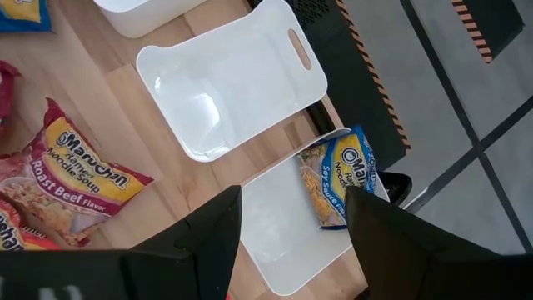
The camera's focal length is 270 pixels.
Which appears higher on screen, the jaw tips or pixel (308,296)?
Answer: the jaw tips
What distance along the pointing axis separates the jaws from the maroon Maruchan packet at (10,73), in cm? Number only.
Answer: 20
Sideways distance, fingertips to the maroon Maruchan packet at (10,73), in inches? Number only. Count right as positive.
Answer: -12
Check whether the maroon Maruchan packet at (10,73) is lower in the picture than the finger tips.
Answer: no
